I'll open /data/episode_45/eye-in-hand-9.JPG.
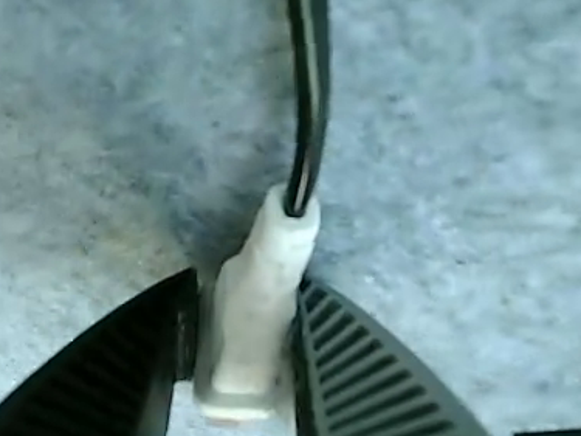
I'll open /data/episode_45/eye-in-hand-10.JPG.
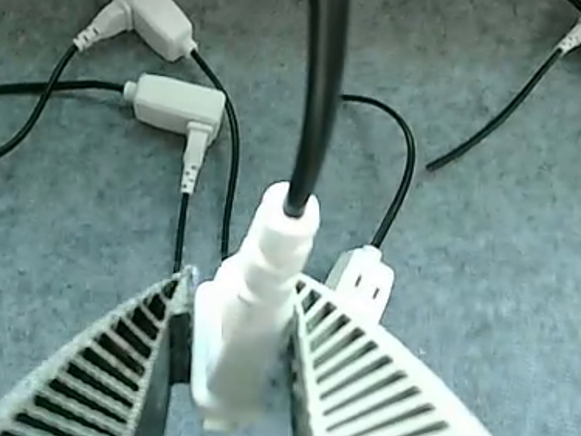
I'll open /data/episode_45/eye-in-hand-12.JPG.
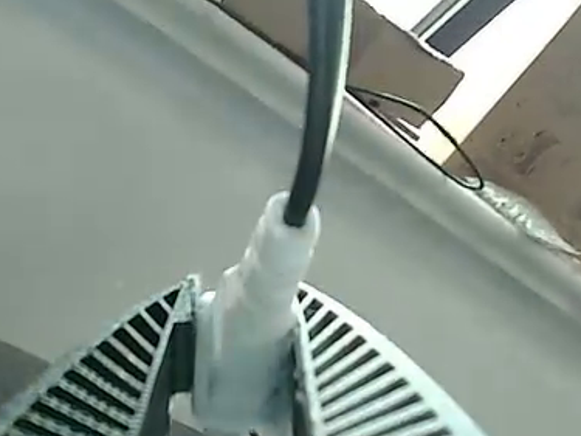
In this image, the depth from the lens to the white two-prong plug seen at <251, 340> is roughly 12 centimeters.
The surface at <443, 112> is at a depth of 58 centimeters.
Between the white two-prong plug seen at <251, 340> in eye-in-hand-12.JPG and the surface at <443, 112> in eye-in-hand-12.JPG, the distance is 50 centimeters.
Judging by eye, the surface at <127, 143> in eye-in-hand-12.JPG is 43 centimeters from the camera.
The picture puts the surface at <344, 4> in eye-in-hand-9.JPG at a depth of 8 centimeters.
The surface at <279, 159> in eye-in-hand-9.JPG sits 10 centimeters from the camera.
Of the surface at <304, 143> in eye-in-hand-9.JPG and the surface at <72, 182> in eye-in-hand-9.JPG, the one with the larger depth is the surface at <72, 182> in eye-in-hand-9.JPG.
